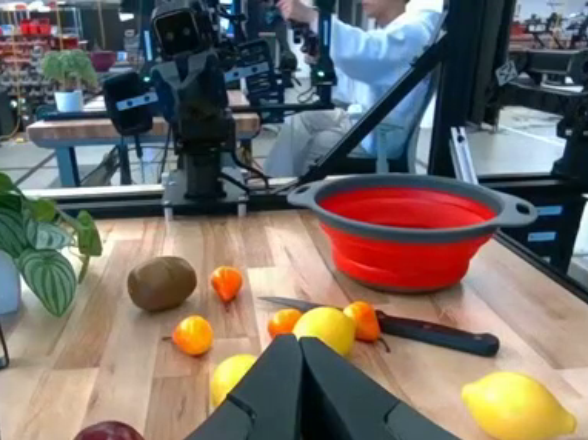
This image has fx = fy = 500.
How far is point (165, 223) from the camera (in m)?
0.730
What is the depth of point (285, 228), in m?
0.704
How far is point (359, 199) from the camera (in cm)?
60.2
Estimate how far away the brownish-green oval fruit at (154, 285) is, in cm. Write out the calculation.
Real span ≈ 6.9 cm
Opposite edges: (129, 294), (195, 272)
Span in the image = √((195 − 129)² + (294 − 272)²) = 70 px
Depth = focal length × real span ÷ span in the image = 500 × 6.9 ÷ 70 = 49.3 cm
